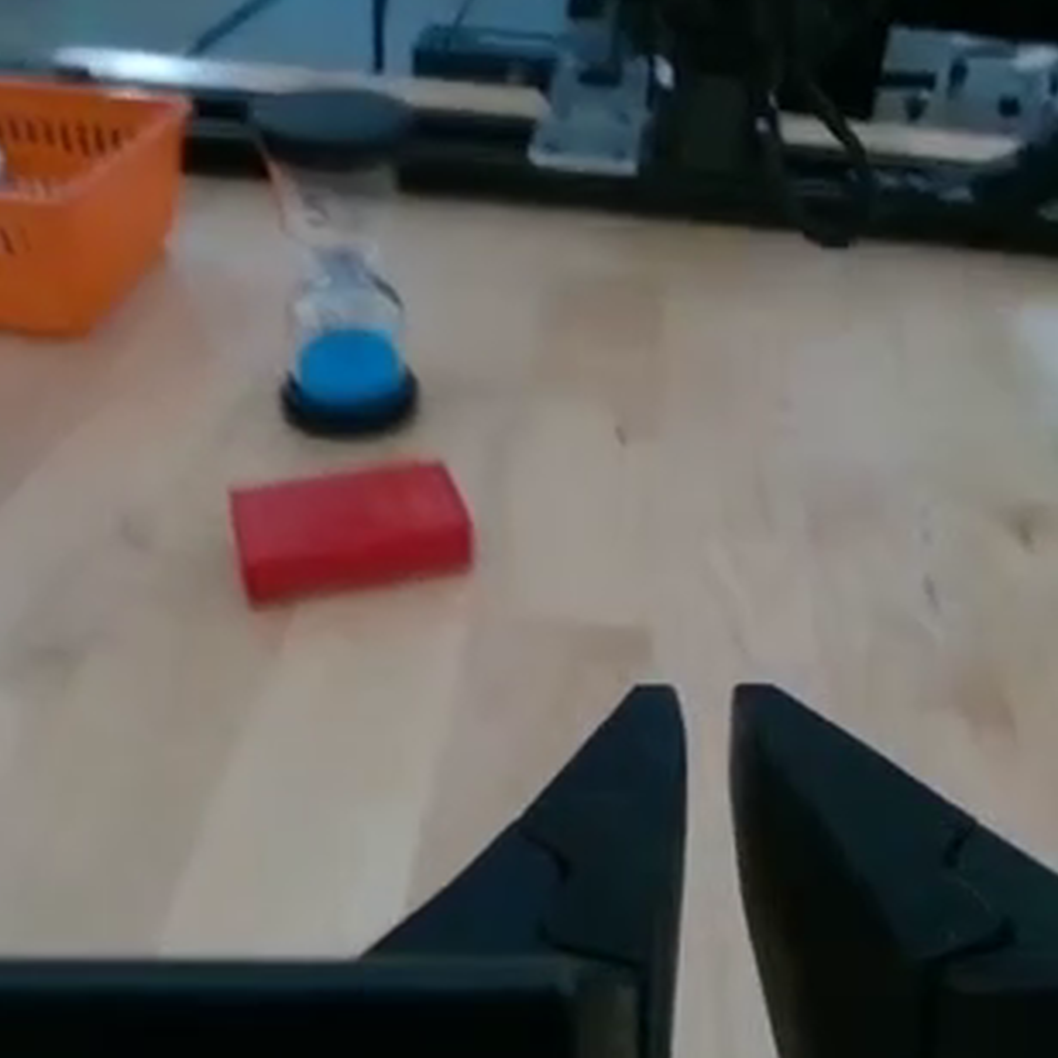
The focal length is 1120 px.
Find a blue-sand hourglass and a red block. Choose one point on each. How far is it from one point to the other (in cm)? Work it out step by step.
Blue-sand hourglass: at (328, 132), depth ≈ 30.1 cm
Red block: at (352, 530), depth ≈ 29.5 cm
Offset across the image ≈ 10.8 cm
Depth offset = 30.1 - 29.5 = 0.6 cm
Total distance = sqrt(offset across the image^2 + depth offset^2) = sqrt(10.8^2 + 0.6^2) = 10.8 cm
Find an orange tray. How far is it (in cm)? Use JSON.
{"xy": [22, 255], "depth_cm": 36.5}
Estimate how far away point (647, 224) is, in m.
0.512
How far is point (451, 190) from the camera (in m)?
0.522
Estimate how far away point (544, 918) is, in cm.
6.2
